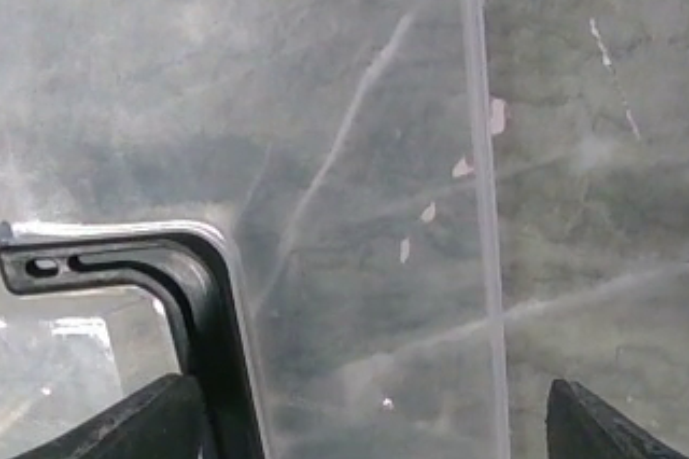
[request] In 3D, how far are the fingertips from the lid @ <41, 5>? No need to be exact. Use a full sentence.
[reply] The Euclidean distance from the gripper fingertips to the lid @ <41, 5> is 10 cm.
